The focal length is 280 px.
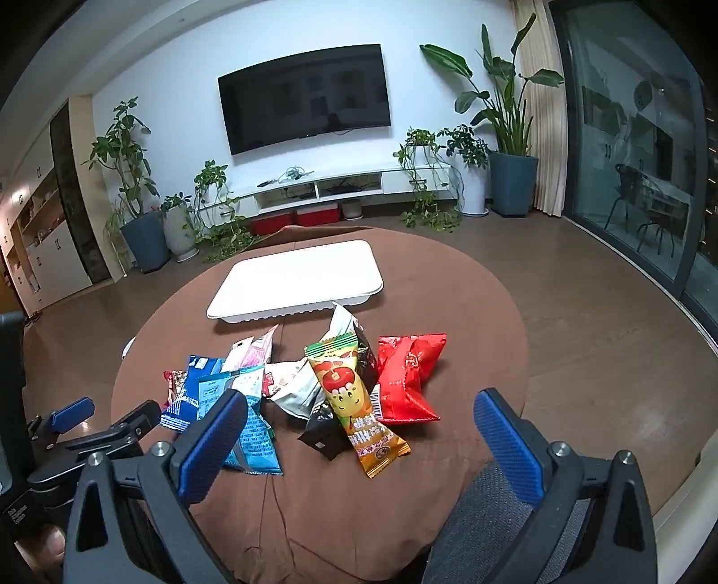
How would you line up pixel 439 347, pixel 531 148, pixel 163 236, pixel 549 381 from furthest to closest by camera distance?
1. pixel 163 236
2. pixel 531 148
3. pixel 549 381
4. pixel 439 347

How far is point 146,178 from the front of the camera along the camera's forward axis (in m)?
1.68

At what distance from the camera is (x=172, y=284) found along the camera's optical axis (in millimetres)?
1745

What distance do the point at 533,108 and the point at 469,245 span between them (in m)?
1.43

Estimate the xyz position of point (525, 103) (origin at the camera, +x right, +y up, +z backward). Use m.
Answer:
(1.280, 1.598, -1.377)

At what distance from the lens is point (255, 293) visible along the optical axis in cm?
43.6

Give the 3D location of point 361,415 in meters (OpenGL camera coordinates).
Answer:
(0.001, -0.076, -0.193)

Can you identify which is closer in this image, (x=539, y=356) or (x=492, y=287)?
(x=492, y=287)

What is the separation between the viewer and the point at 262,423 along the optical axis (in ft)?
0.69

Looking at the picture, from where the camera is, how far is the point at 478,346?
313 millimetres

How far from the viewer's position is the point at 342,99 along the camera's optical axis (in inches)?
65.92

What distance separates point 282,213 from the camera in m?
2.06

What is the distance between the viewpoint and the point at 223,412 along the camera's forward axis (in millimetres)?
84

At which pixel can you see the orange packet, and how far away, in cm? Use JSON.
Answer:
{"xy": [354, 404], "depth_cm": 19.3}

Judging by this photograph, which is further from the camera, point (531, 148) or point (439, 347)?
point (531, 148)

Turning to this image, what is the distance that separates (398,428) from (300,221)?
2106 mm

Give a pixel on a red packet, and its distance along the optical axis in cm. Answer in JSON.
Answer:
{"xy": [406, 382], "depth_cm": 22.5}

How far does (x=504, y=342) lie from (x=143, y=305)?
2153mm

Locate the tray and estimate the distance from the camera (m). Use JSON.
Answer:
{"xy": [251, 306], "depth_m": 0.407}

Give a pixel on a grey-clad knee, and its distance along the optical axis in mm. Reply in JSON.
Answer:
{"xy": [488, 516], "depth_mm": 148}

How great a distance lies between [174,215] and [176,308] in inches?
74.84
